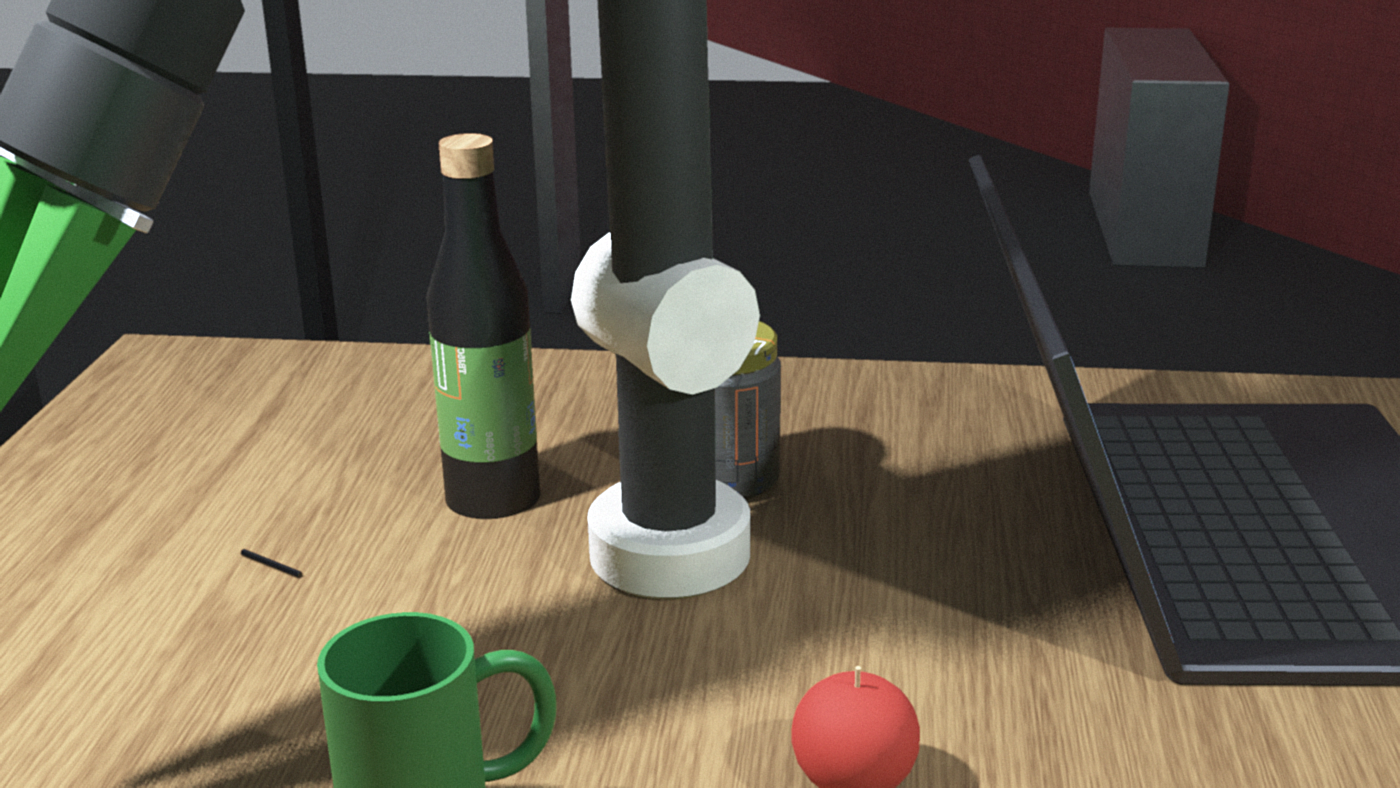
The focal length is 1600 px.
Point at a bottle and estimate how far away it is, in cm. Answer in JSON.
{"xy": [481, 346], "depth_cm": 93.8}
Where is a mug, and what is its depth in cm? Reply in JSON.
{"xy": [422, 721], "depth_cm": 66.7}
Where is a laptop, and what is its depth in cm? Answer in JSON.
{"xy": [1239, 519], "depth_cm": 95.1}
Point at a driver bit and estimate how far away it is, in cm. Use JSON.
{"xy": [271, 563], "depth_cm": 93.7}
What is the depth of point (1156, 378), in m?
1.16
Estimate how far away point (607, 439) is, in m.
1.08
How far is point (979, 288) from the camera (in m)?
3.62
